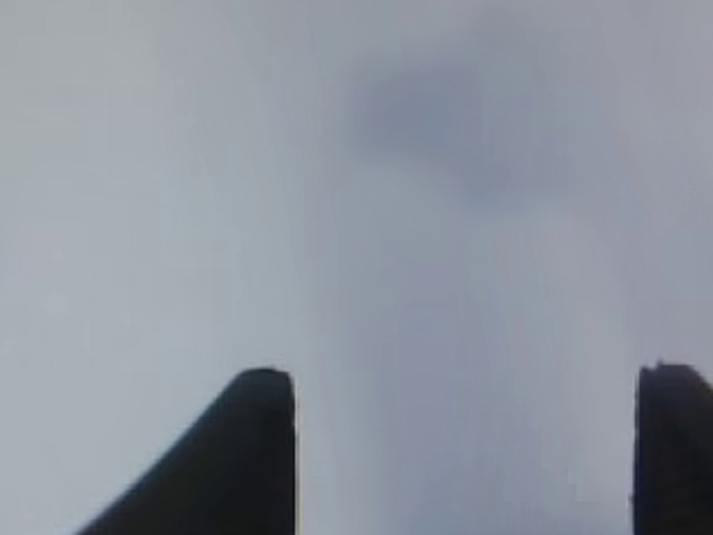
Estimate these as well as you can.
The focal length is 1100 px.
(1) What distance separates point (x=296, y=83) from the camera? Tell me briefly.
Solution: Relative to the camera, point (x=296, y=83) sits at a depth of 340 mm.
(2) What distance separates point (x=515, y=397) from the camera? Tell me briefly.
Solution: Relative to the camera, point (x=515, y=397) sits at a depth of 339 mm.
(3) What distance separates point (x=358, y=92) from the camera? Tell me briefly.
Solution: Relative to the camera, point (x=358, y=92) sits at a depth of 342 mm.
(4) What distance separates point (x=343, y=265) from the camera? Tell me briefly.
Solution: Relative to the camera, point (x=343, y=265) sits at a depth of 337 mm.
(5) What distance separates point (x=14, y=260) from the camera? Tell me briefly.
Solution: Relative to the camera, point (x=14, y=260) sits at a depth of 329 mm.
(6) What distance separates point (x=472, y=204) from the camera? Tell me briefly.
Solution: Relative to the camera, point (x=472, y=204) sits at a depth of 342 mm.
